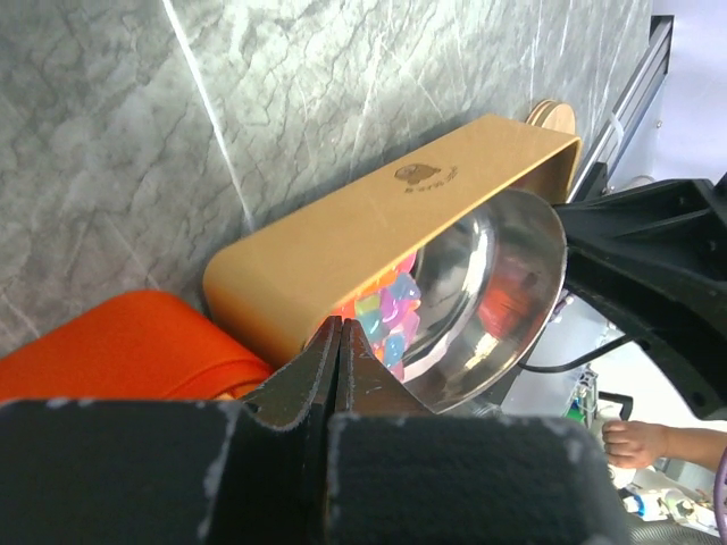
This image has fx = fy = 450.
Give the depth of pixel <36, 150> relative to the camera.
about 11.1 cm
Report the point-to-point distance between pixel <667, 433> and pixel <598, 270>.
about 92.0 cm
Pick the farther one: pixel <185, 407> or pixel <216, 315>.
pixel <216, 315>
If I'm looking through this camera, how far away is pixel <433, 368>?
about 24.1 cm
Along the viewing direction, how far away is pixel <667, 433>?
about 92.1 cm
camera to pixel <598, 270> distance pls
about 23.4 cm
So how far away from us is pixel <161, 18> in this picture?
about 12.2 cm
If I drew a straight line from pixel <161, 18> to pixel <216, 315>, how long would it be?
about 9.1 cm
